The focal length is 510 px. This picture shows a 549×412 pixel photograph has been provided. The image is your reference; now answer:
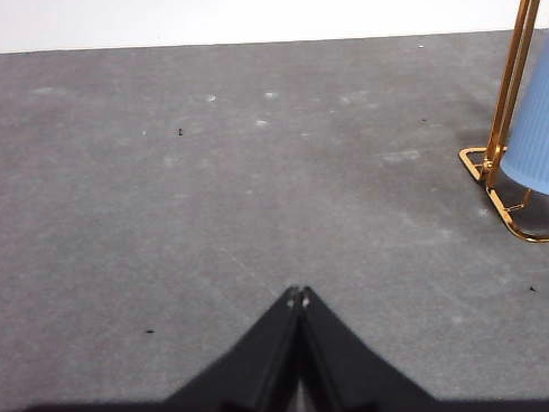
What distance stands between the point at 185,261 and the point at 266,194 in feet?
0.299

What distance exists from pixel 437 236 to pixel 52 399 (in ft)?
0.798

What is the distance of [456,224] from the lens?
0.350 meters

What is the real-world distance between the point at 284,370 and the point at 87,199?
0.320 metres

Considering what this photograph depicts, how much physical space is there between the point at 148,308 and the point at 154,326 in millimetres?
14

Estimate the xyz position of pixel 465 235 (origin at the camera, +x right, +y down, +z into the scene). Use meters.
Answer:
(0.129, 0.020, 0.338)

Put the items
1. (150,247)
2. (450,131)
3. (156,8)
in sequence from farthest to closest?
(156,8) → (450,131) → (150,247)

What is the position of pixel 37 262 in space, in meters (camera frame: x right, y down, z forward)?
(-0.148, 0.036, 0.329)

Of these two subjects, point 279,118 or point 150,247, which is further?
point 279,118

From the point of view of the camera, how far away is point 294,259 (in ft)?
1.064

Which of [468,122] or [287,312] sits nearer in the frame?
[287,312]

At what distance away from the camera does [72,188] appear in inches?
15.73

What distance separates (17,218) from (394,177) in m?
0.281

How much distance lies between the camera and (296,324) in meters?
0.110

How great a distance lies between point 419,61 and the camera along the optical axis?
2.057 ft

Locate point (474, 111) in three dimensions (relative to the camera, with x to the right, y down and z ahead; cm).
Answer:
(20.0, -9.5, 50.1)

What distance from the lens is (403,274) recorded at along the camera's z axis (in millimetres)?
309

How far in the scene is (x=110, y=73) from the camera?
611 mm

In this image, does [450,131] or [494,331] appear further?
[450,131]

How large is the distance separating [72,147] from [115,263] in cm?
17.6

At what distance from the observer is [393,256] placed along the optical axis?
0.323 meters

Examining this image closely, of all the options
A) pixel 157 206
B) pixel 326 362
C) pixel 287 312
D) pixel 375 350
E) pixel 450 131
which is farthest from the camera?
pixel 450 131

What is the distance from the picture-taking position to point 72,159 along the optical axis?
43.7 centimetres
